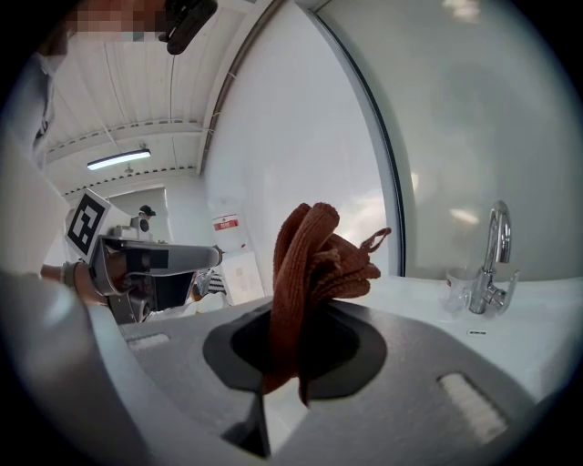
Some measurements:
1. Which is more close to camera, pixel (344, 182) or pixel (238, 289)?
I'd say pixel (344, 182).
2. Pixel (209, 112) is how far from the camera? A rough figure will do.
Estimated at 1451 mm.
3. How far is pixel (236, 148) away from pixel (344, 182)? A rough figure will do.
That's roughly 1216 mm.
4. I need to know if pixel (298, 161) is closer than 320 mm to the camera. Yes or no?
No.
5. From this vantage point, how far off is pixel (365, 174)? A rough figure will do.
Roughly 395 mm.
